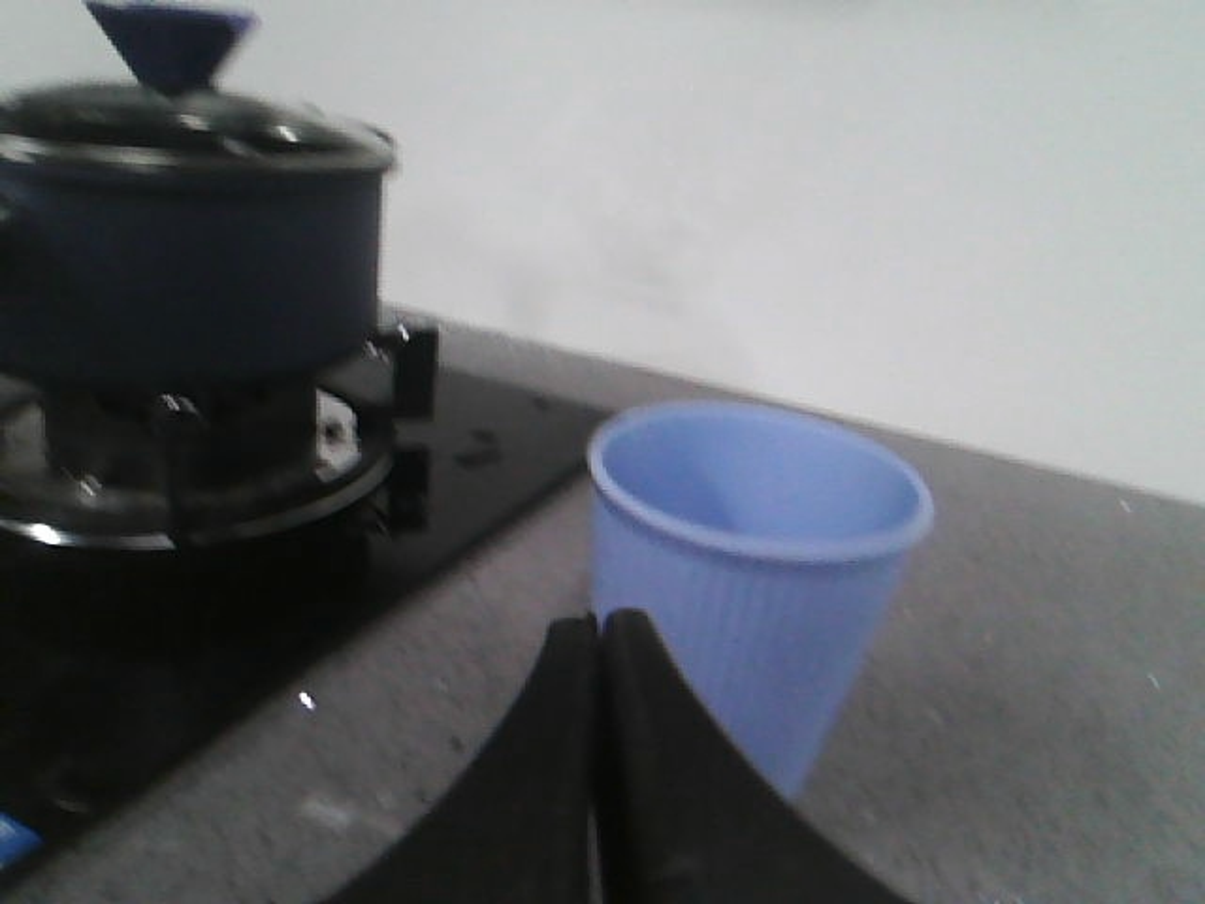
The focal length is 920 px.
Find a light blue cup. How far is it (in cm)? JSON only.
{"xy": [755, 526], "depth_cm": 25.0}
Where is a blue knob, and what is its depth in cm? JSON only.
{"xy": [174, 46], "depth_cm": 33.9}
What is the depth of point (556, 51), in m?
0.560
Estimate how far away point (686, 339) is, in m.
0.586
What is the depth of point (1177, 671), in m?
0.352
